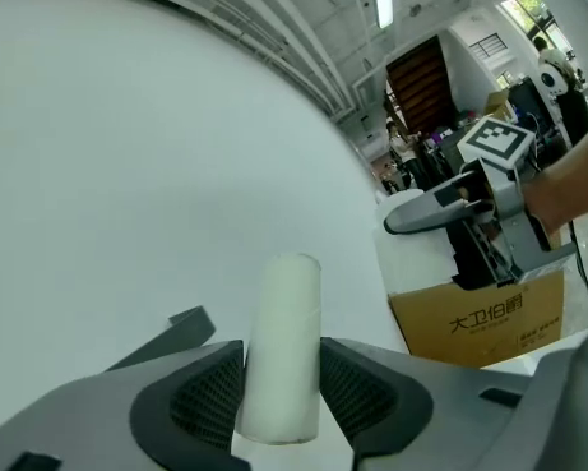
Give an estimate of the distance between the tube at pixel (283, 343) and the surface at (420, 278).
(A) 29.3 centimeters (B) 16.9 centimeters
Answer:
(B)
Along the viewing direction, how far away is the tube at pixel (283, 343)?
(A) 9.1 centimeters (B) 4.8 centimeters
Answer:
(A)
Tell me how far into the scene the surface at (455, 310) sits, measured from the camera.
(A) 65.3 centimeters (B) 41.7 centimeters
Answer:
(A)
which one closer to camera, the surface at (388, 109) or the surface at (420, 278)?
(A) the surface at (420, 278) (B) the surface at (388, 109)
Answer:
(A)
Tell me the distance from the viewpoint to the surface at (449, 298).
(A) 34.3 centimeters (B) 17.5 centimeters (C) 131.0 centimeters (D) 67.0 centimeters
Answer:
(D)
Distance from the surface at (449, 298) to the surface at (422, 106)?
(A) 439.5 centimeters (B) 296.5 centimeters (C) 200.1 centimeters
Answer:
(A)
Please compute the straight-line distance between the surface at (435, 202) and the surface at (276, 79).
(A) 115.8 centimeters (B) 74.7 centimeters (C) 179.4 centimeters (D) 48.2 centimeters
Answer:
(C)
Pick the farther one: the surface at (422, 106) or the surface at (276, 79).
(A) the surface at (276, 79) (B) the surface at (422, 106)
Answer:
(B)
